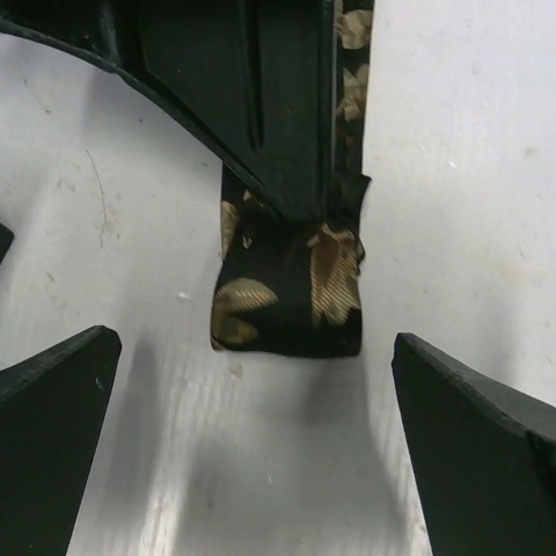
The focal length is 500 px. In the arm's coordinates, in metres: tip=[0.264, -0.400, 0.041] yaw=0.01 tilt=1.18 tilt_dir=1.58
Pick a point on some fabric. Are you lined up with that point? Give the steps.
Fabric: pixel (256, 309)
Going straight down, the gripper lands at: (252, 342)
Gap right in the picture: about 0.001 m
Gap up in the picture: about 0.010 m
Picture right, in the arm's axes = (cos(yaw), sin(yaw)) = (cos(0.01), sin(0.01)) = (1.000, 0.010)
Picture up, in the arm's axes = (-sin(yaw), cos(yaw)) = (-0.010, 1.000)
Move = gap right * picture right + gap up * picture up = 0.001 * (1.000, 0.010) + 0.010 * (-0.010, 1.000) = (0.001, 0.010) m
Goal = tip + move = (0.264, -0.400) + (0.001, 0.010) = (0.265, -0.390) m
Distance to move = sqrt(0.001^2 + 0.010^2) = 0.010 m
Lined up (within 0.02 m)? 0.010 < 0.02, so yes
